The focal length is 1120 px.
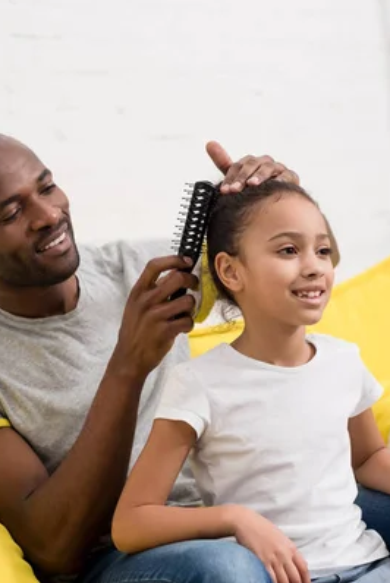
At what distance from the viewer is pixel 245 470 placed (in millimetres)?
1311

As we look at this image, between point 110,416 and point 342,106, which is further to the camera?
point 342,106

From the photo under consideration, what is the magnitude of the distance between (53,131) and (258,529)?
4.06 ft

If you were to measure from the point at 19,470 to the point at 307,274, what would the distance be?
0.45 meters

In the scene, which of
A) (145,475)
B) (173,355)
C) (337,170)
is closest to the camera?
(145,475)

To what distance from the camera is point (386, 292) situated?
2126 millimetres

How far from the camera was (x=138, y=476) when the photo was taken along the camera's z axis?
127 centimetres

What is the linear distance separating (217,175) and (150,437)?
129cm

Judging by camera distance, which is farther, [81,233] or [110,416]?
[81,233]

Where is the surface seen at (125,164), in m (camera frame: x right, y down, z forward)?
(-0.15, -0.27, 2.34)

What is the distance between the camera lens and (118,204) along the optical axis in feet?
7.65

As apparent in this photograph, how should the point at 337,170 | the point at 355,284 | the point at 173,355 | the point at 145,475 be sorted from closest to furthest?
1. the point at 145,475
2. the point at 173,355
3. the point at 355,284
4. the point at 337,170

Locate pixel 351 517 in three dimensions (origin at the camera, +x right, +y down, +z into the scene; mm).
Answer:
(186, 270, 1342)

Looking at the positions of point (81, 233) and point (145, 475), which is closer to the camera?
point (145, 475)

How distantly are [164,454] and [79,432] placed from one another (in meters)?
0.22

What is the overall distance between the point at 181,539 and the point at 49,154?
1.16m

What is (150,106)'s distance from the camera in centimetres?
239

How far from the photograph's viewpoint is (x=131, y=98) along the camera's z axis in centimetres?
236

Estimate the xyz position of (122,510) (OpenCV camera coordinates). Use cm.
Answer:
(-8, 25, 127)

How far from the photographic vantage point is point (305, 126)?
262 centimetres

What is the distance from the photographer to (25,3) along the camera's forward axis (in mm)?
2218

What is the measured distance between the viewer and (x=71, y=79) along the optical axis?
2.27 m

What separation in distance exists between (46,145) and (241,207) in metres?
0.95
